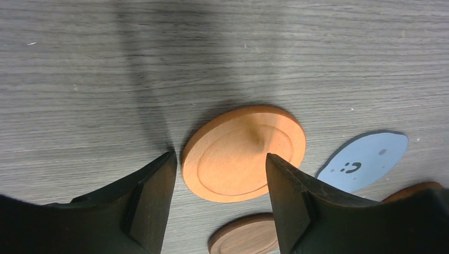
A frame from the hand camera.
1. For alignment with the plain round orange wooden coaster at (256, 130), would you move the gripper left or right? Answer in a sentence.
Relative to my fingers, the plain round orange wooden coaster at (256, 130) is on my right.
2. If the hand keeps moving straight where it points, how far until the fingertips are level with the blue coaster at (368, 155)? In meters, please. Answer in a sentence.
Measured along the approach axis, the fingertips are short of the blue coaster at (368, 155) by 0.027 meters.
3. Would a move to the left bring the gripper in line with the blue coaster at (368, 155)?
No
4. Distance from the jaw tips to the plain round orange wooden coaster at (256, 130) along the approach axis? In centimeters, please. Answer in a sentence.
Along the tool axis, the plain round orange wooden coaster at (256, 130) sits beyond the tool tip by 0.9 centimeters.
